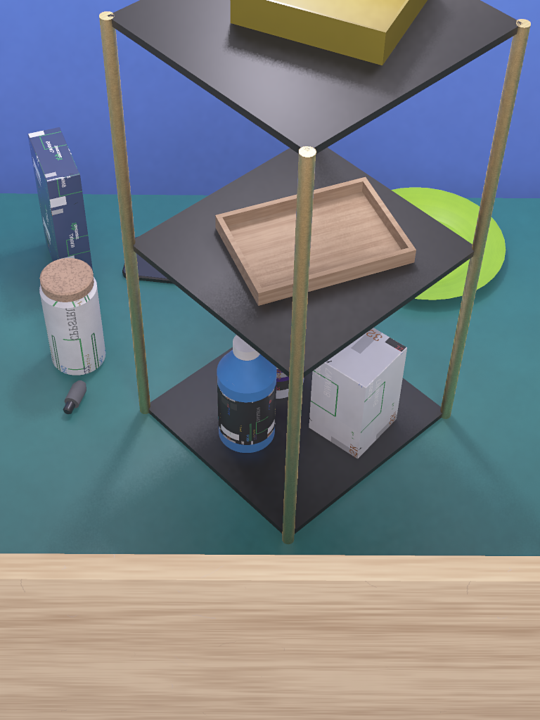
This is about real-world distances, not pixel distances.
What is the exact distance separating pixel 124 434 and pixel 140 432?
0.018 m

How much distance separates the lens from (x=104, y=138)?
190.2cm

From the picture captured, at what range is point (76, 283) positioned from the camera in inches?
53.28

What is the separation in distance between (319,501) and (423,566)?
19.92 inches

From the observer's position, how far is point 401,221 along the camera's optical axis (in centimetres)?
124.1

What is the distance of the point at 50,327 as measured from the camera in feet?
4.567

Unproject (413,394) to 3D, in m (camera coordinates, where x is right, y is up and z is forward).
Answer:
(0.171, -0.041, 1.428)

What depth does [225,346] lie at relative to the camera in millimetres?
1484

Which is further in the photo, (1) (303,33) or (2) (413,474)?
(2) (413,474)

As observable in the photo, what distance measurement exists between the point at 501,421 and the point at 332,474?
0.220 m

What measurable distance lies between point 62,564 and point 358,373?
53.5 centimetres

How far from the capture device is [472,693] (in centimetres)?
94.0

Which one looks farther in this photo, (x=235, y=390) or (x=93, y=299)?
(x=93, y=299)

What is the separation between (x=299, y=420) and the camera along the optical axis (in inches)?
44.84

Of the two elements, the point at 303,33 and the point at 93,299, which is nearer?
the point at 303,33

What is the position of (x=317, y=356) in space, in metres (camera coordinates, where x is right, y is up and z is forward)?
(0.044, 0.003, 1.116)

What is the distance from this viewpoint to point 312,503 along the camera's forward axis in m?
1.323

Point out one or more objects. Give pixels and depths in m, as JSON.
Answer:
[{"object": "box", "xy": [358, 392], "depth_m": 1.284}, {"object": "jar", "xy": [72, 316], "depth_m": 1.366}]
